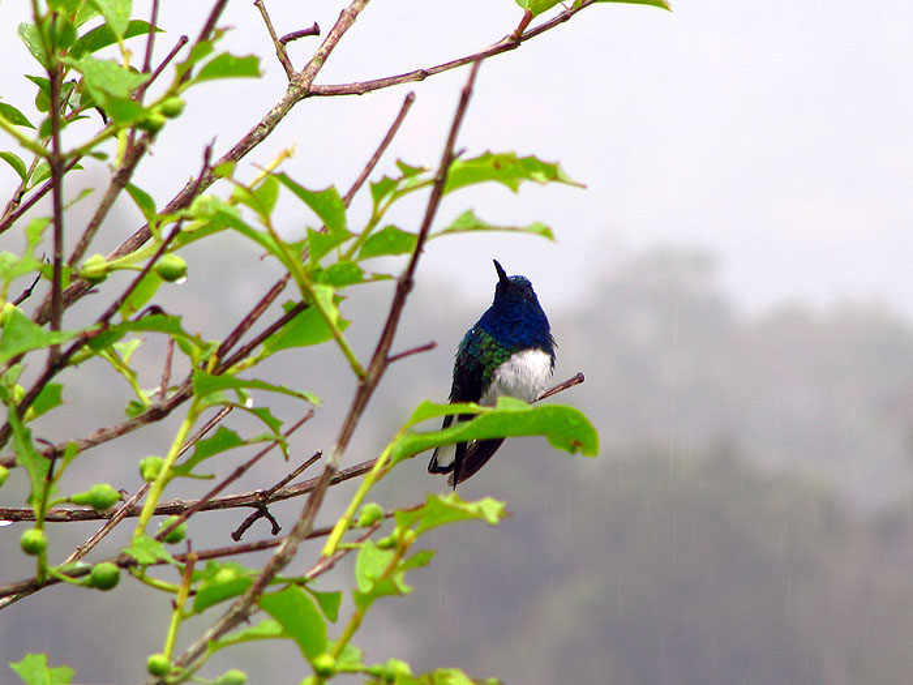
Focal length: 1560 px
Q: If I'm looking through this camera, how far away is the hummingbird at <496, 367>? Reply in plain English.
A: It's 0.595 m away.
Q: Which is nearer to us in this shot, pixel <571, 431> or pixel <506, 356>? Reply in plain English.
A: pixel <571, 431>
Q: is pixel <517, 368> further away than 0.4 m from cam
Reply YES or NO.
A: YES
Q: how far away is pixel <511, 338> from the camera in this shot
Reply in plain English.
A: Roughly 0.598 m.
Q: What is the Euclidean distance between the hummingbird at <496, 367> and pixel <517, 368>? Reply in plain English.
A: Roughly 0.008 m in a straight line.
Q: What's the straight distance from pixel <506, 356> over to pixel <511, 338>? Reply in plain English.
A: Roughly 0.008 m.
